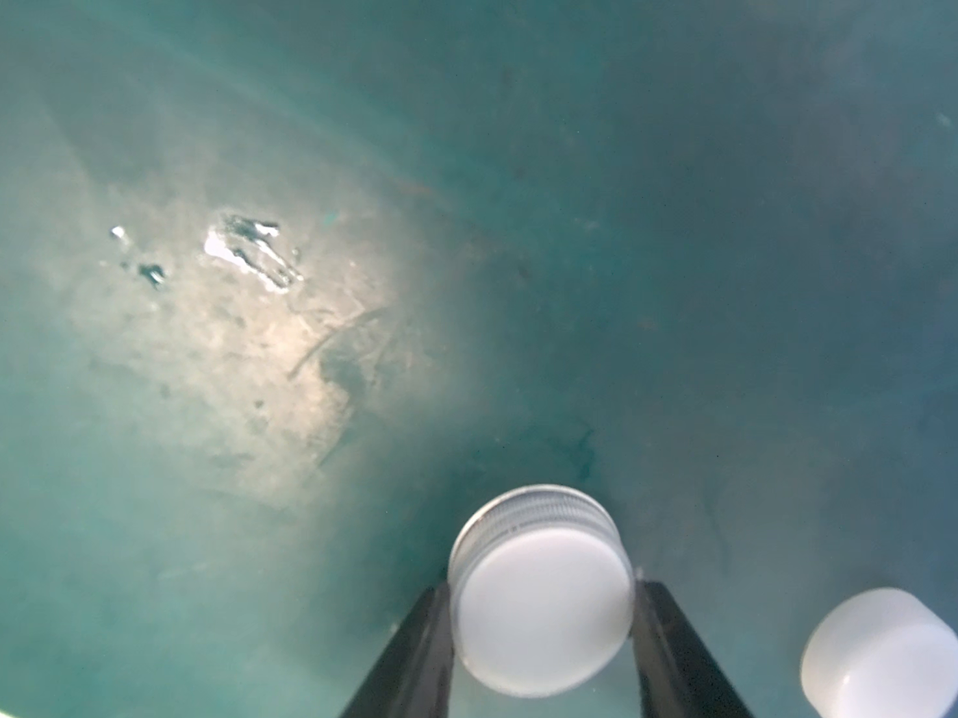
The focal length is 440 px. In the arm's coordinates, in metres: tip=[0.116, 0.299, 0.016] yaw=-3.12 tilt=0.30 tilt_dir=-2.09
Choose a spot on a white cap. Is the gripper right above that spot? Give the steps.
White cap: pixel (542, 626)
Spot straight below the gripper: (531, 614)
Offset right in the picture: about 0.001 m
Offset up in the picture: about 0.002 m
Picture right, in the arm's axes = (cos(yaw), sin(yaw)) = (cos(-3.12), sin(-3.12)) = (-1.000, -0.022)
Picture up, in the arm's axes = (-sin(yaw), cos(yaw)) = (0.022, -1.000)
Move = offset right * picture right + offset up * picture up = 0.001 * (-1.000, -0.022) + 0.002 * (0.022, -1.000) = (-0.001, -0.002) m
Target = tip + move = (0.116, 0.299) + (-0.001, -0.002) = (0.115, 0.297) m
Length of the move = sqrt((-0.001)^2 + (-0.002)^2) = 0.002 m
Lined up (within 0.02 m)? 0.002 < 0.02, so yes
